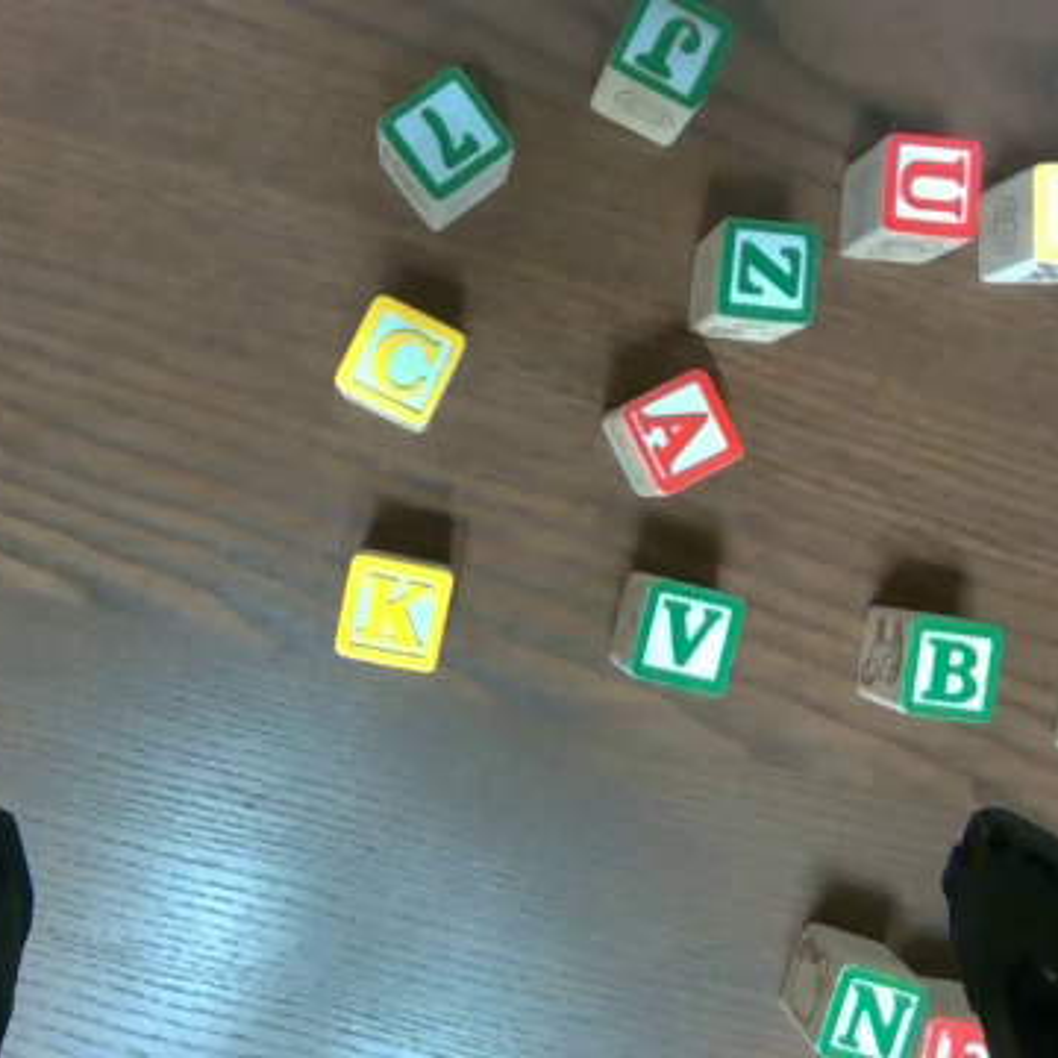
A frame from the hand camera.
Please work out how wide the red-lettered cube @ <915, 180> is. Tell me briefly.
The width across the red-lettered cube @ <915, 180> works out to 4.1 centimetres.
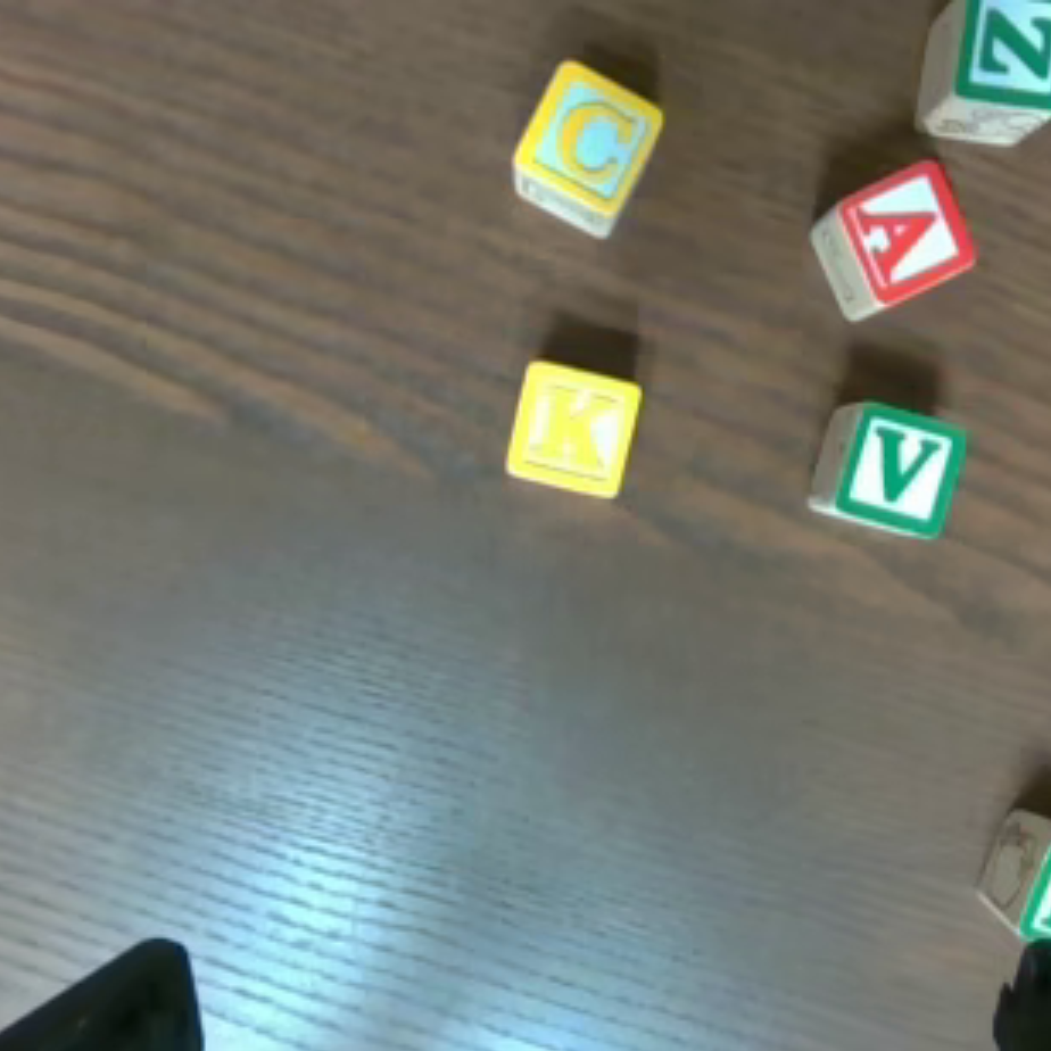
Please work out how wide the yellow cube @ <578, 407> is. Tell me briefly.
The width across the yellow cube @ <578, 407> works out to 3.0 centimetres.
